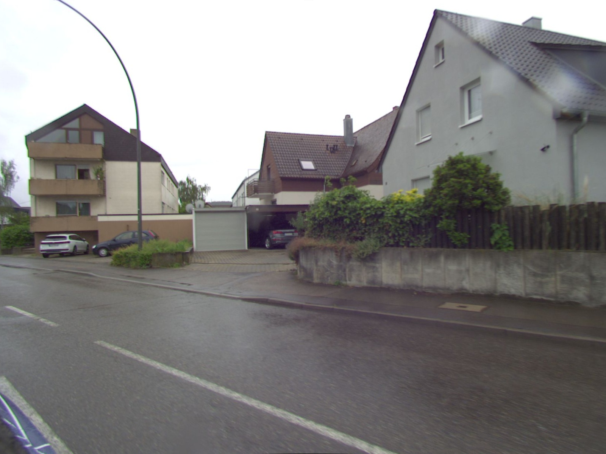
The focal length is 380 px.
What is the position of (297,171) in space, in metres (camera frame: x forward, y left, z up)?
(26.60, 0.33, 3.80)

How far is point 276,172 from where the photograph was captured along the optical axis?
2739cm

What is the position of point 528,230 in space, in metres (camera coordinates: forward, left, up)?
(6.91, -4.18, -0.07)

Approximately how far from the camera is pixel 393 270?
28.1 feet

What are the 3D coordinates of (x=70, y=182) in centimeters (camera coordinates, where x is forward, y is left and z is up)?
(2878, 1745, 324)

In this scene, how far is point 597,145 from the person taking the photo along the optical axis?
9512 mm

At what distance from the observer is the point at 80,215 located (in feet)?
94.9

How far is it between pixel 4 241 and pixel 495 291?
40.5 meters

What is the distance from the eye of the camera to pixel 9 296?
30.5ft

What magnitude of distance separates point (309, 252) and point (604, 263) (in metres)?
6.20

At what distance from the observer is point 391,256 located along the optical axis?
860 cm

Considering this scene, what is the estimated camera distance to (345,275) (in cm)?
939

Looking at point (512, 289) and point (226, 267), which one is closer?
point (512, 289)

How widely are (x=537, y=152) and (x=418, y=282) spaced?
4.89 meters

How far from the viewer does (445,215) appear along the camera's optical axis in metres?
7.92

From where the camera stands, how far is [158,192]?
1227 inches

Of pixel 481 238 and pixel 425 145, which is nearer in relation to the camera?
pixel 481 238

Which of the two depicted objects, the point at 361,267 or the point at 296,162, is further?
the point at 296,162

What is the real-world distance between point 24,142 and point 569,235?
34533mm

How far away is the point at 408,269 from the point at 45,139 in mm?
32480

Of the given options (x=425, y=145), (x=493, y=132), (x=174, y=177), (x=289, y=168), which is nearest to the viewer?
(x=493, y=132)

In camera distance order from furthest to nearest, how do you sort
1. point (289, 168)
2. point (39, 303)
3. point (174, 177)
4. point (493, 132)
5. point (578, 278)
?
1. point (174, 177)
2. point (289, 168)
3. point (493, 132)
4. point (39, 303)
5. point (578, 278)

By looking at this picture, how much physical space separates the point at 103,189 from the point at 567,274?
101 feet
